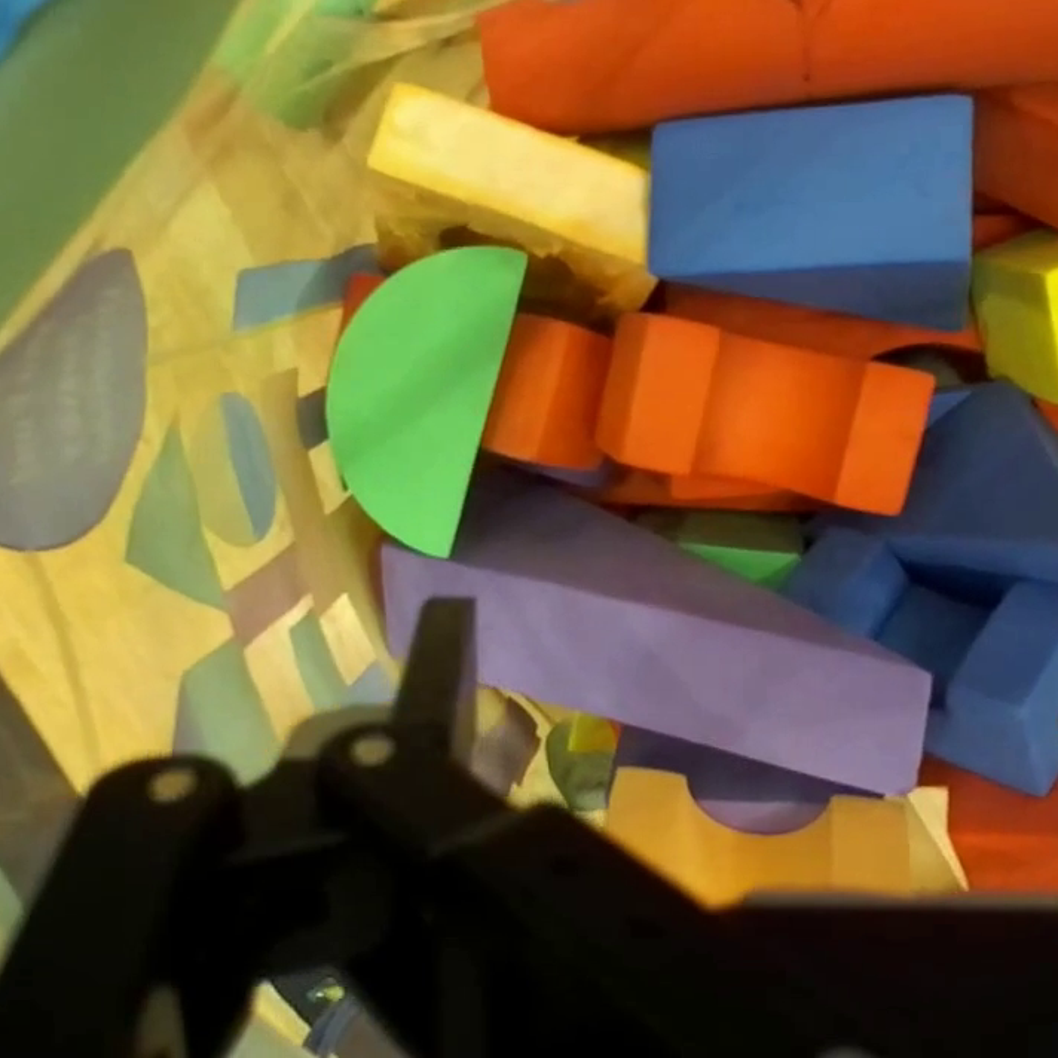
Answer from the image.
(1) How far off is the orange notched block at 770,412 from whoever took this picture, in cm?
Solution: 27.8 cm.
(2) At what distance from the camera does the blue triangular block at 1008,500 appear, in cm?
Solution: 27.1 cm.
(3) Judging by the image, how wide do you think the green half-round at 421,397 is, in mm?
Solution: 40 mm.
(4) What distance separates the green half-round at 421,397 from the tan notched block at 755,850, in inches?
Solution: 6.0 in.
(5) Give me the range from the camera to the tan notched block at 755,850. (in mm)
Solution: 300 mm.
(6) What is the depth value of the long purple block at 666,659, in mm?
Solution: 285 mm.
